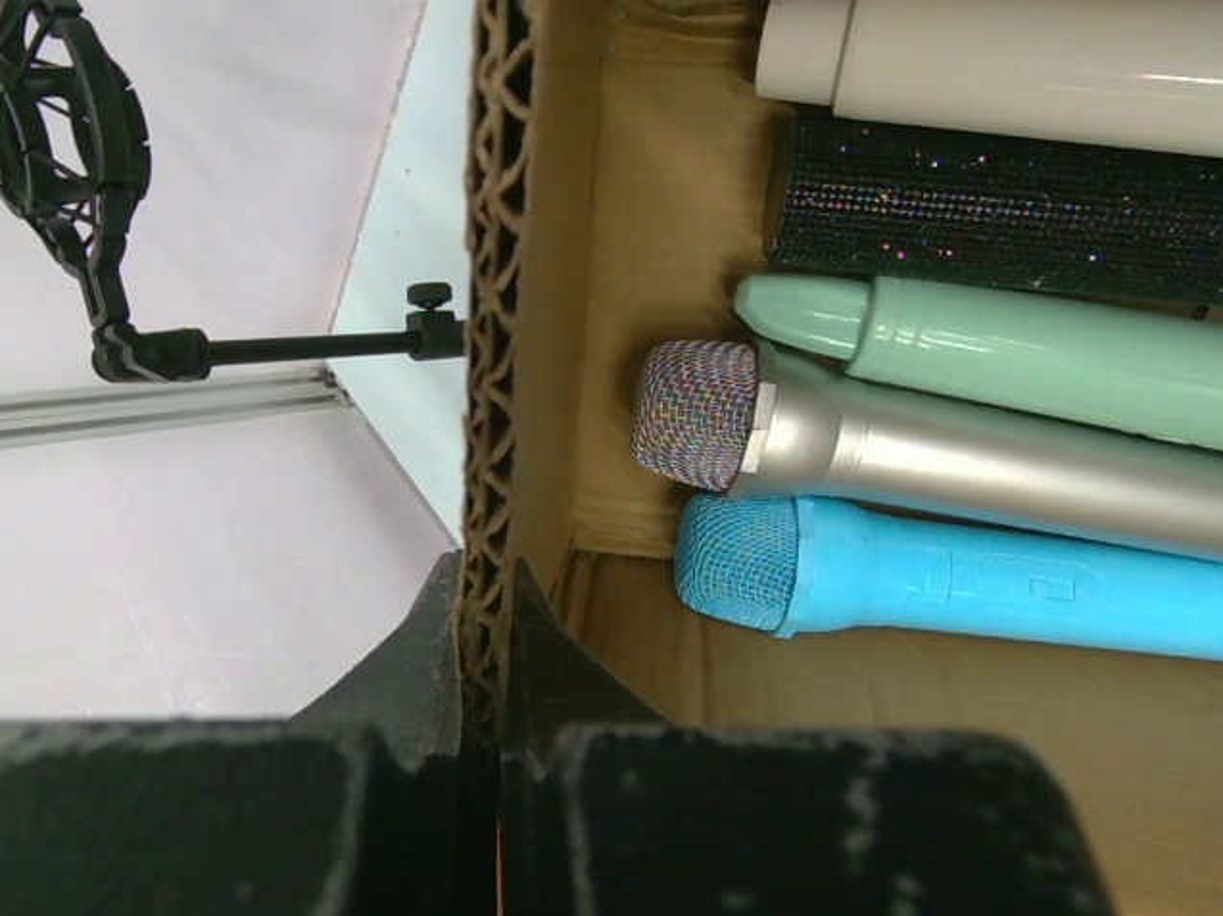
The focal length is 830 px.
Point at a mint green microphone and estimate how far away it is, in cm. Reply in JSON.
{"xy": [1189, 383], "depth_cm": 18.4}
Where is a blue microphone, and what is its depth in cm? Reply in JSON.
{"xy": [788, 565], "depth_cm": 21.3}
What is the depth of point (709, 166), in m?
0.202
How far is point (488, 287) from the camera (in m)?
0.099
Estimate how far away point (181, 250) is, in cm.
65.6
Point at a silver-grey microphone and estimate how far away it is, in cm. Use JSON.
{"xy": [753, 423], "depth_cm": 19.5}
